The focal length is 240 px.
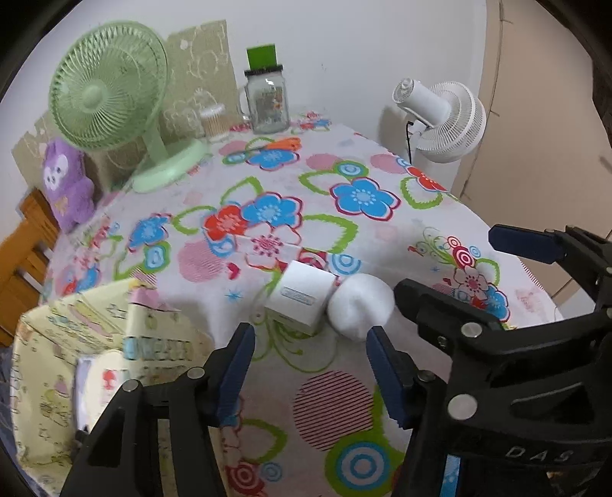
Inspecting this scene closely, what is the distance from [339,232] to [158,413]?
0.704ft

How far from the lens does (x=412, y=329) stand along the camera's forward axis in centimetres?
17.2

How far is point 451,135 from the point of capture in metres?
0.476

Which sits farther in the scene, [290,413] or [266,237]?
[266,237]

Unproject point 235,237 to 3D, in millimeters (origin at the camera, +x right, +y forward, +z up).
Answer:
(-77, 241, 31)

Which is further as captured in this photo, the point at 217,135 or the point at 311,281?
the point at 217,135

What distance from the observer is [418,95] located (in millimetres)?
436

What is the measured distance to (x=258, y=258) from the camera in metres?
0.223

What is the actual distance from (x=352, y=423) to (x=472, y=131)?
0.680 meters

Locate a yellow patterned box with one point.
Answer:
(96, 344)

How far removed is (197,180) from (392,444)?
406 mm

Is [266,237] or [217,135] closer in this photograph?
[266,237]

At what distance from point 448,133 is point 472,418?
69.7 centimetres

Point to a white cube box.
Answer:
(300, 296)

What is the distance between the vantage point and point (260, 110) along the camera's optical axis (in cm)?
36.0

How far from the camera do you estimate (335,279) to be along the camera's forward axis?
0.178 metres

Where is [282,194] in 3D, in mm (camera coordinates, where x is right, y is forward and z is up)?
(-31, 279, 89)

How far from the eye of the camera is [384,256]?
21.5cm

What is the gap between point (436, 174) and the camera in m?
1.015
